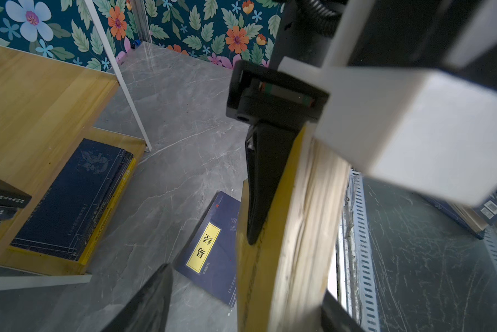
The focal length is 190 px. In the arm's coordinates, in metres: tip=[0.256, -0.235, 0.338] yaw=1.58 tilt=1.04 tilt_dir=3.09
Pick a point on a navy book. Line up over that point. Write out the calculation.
Navy book: pixel (52, 233)
Where the gripper would land: (216, 290)
Gap right in the picture ~ -0.260 m
Gap up in the picture ~ 0.070 m
Picture right, in the arm's axes = (cos(yaw), sin(yaw)) = (cos(1.58), sin(1.58)) = (-0.009, 1.000)
Picture up, in the arm's axes = (-sin(yaw), cos(yaw)) = (-1.000, -0.009)
Move = gap right * picture right + gap up * picture up = -0.260 * (-0.009, 1.000) + 0.070 * (-1.000, -0.009) = (-0.068, -0.261) m
Target = tip + move = (0.256, -0.235) + (-0.068, -0.261) = (0.188, -0.496) m
Length of the move = sqrt((-0.068)**2 + (-0.261)**2) = 0.270 m
Lined up already (within 0.02 m)? 0.270 >= 0.02, so no
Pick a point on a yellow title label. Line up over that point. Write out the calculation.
Yellow title label: pixel (203, 248)
Where the gripper would land: (216, 290)
Gap right in the picture ~ -0.030 m
Gap up in the picture ~ 0.071 m
Picture right, in the arm's axes = (cos(yaw), sin(yaw)) = (cos(1.58), sin(1.58)) = (-0.009, 1.000)
Picture up, in the arm's axes = (-sin(yaw), cos(yaw)) = (-1.000, -0.009)
Move = gap right * picture right + gap up * picture up = -0.030 * (-0.009, 1.000) + 0.071 * (-1.000, -0.009) = (-0.071, -0.031) m
Target = tip + move = (0.256, -0.235) + (-0.071, -0.031) = (0.185, -0.266) m
Length of the move = sqrt((-0.071)**2 + (-0.031)**2) = 0.077 m
Lined up already (within 0.02 m)? 0.077 >= 0.02, so no
